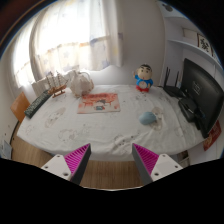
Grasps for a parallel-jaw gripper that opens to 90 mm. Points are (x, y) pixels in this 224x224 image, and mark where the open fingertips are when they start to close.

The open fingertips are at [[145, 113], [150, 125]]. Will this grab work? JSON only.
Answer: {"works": true}

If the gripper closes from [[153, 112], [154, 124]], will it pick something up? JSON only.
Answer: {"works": false, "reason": "slips"}

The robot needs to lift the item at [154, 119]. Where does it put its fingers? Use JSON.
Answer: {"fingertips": [[141, 113], [144, 125]]}

